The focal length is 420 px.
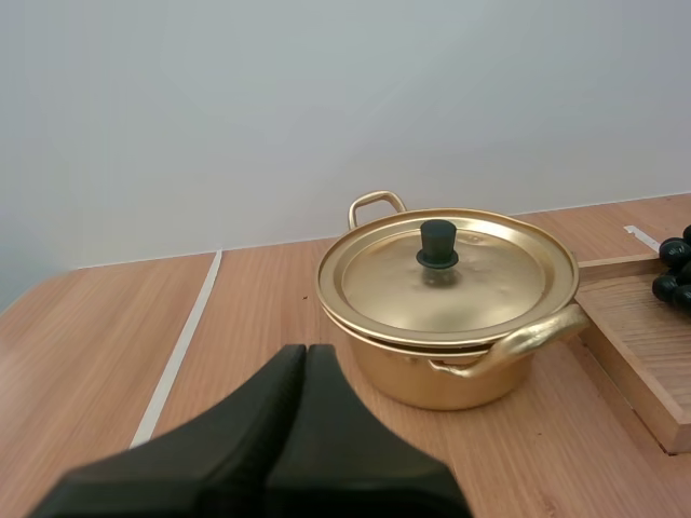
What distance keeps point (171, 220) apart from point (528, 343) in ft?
1.368

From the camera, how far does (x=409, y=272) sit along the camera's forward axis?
27.7 centimetres

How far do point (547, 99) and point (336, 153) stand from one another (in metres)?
0.227

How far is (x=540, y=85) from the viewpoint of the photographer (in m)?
0.428

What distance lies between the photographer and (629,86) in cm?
43.2

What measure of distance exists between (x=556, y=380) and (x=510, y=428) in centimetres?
5.4

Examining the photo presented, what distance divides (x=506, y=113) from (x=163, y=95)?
0.351 m

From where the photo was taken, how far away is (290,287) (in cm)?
42.0

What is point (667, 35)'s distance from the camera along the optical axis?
409mm

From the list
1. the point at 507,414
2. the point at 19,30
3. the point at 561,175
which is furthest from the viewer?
the point at 561,175

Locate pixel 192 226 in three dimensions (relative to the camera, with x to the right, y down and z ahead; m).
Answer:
(-0.183, -0.031, 0.489)

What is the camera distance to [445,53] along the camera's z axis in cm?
40.8

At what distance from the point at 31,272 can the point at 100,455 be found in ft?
1.135

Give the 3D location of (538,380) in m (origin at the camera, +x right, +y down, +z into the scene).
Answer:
(0.127, 0.087, 0.285)

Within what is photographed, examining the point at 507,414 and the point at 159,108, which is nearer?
the point at 507,414

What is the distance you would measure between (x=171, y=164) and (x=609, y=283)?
0.439 m

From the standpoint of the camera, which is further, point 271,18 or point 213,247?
point 213,247

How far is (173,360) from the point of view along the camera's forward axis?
34.5 centimetres

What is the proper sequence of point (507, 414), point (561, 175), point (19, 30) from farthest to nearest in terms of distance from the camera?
point (561, 175) > point (19, 30) > point (507, 414)

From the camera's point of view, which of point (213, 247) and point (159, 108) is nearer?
point (159, 108)

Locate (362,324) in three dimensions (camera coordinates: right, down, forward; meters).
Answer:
(0.007, 0.041, 0.243)

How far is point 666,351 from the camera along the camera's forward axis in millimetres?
282

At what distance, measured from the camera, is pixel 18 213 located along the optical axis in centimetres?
47.2
